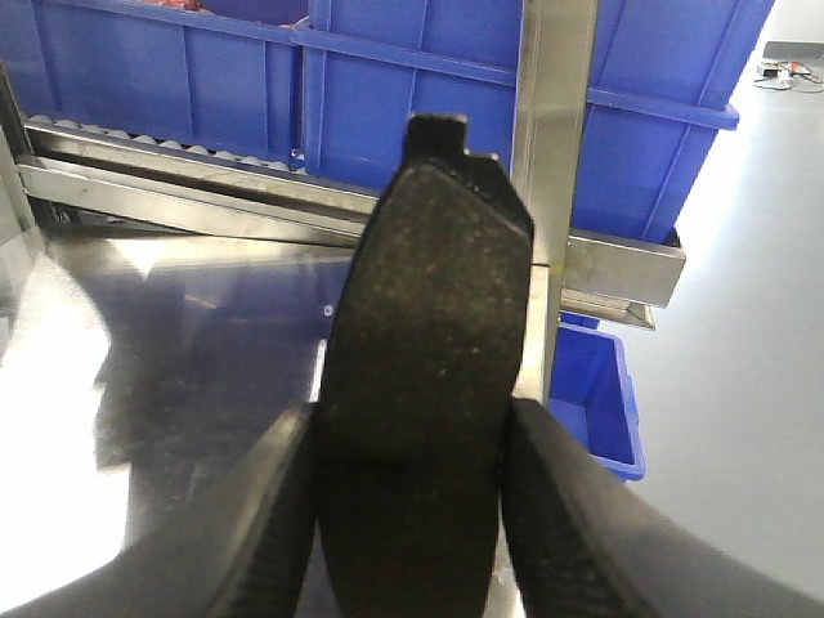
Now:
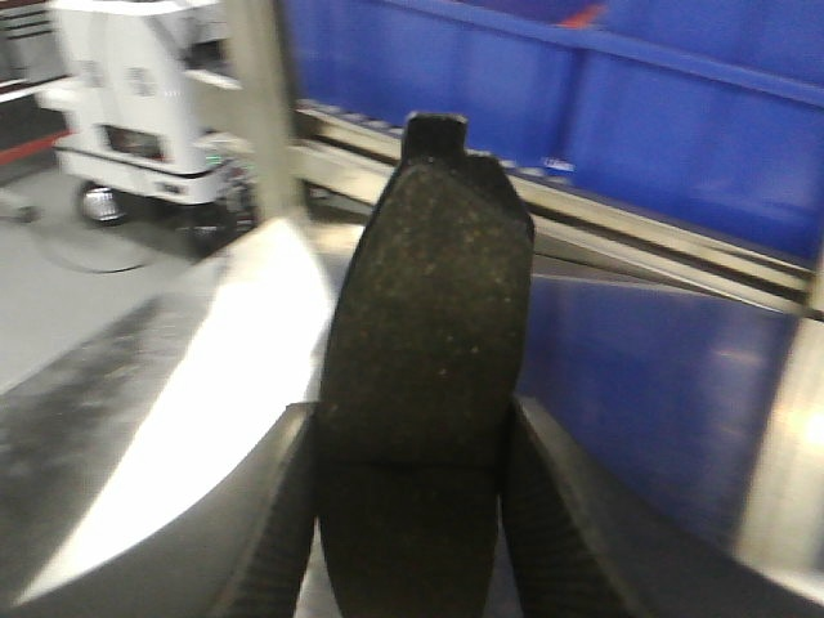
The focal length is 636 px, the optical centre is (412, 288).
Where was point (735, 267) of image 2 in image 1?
hidden
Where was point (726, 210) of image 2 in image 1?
hidden
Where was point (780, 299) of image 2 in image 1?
hidden
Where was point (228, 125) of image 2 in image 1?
out of view
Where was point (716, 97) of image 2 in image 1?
[412, 81]
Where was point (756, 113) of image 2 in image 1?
[446, 93]
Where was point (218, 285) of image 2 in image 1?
out of view
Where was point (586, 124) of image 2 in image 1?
[312, 115]
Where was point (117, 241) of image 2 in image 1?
out of view
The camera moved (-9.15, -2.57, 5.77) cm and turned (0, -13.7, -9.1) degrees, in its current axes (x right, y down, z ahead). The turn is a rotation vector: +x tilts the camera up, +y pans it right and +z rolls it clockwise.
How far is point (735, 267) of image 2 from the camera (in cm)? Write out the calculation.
Same point in image 1: hidden, so can't triangulate
Depth ≈ 63.9 cm
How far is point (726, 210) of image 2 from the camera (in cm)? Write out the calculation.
Same point in image 1: hidden, so can't triangulate
Depth ≈ 66.9 cm
